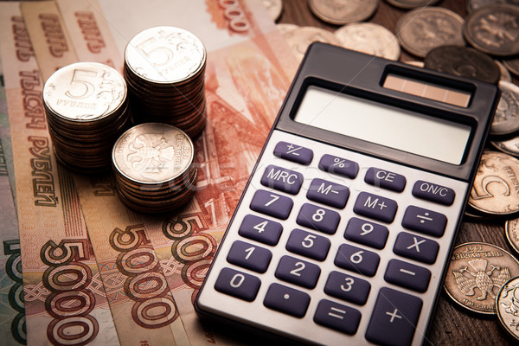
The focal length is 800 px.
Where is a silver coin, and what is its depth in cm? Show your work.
Position in the image: (84, 92)
Edges: (43, 96), (125, 87)
Size in the image = √((125 − 43)² + (96 − 87)²) = 82 px
True size ≈ 2.5 cm
Depth = focal length × true size / size in the image = 800 × 2.5 / 82 = 24.4 cm
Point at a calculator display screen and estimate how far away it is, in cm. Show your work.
Position in the image: (384, 125)
Edges: (301, 103), (465, 146)
Size in the image = √((465 − 301)² + (146 − 103)²) = 170 px
True size ≈ 5.3 cm
Depth = focal length × true size / size in the image = 800 × 5.3 / 170 = 24.9 cm
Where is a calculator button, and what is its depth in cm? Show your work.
Position in the image: (337, 317)
Edges: (317, 310), (358, 323)
Size in the image = √((358 − 317)² + (323 − 310)²) = 43 px
True size ≈ 1.2 cm
Depth = focal length × true size / size in the image = 800 × 1.2 / 43 = 22.3 cm
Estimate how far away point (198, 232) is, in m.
0.25
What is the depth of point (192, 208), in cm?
25.4
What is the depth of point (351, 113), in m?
0.25
